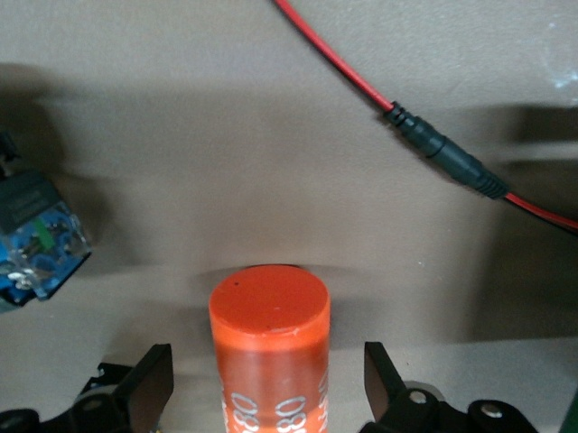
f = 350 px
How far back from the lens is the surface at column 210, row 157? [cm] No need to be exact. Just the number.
13

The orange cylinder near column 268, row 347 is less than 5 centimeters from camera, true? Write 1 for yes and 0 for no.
0

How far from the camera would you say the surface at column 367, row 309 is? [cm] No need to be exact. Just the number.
17

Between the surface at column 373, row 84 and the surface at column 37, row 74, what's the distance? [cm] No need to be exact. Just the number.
12

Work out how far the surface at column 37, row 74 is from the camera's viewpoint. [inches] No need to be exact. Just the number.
5

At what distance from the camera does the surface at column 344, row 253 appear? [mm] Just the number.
155

